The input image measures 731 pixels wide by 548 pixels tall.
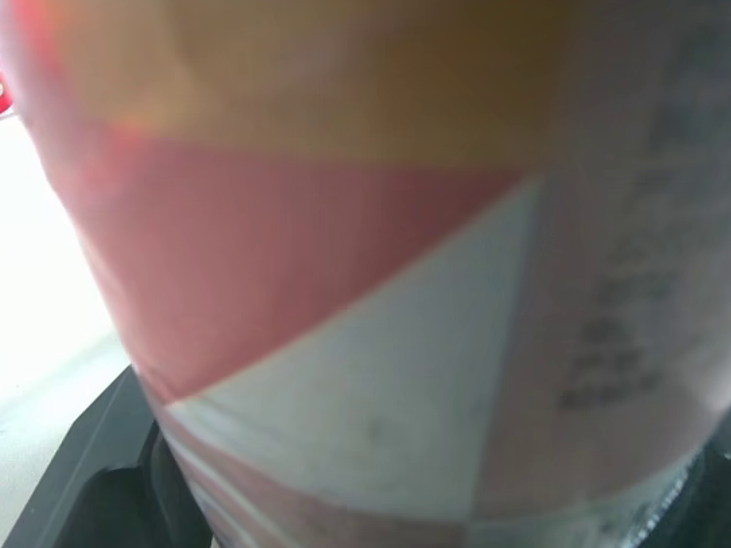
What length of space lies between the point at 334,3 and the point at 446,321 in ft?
0.096

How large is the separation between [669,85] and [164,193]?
46 mm

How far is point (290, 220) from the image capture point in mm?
50

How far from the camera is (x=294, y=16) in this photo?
0.047 meters

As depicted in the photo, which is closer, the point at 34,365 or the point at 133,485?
the point at 133,485

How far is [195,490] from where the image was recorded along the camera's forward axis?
2.41 inches

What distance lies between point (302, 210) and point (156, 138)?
1.7 cm

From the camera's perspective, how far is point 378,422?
49 millimetres

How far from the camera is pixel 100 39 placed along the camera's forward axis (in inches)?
2.03

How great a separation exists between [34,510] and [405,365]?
0.044 m

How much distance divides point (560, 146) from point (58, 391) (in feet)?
0.393

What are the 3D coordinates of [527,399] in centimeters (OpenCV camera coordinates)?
(1.5, 1.2, 4.9)

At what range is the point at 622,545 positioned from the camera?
0.208 feet

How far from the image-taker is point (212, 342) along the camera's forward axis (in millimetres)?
53

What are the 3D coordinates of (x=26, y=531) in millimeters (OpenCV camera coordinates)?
(-36, 28, 54)

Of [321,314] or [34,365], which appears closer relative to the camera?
[321,314]

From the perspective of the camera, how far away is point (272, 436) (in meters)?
0.051

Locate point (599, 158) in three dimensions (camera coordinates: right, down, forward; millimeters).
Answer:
(20, -10, 45)

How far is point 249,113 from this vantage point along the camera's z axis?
48 mm
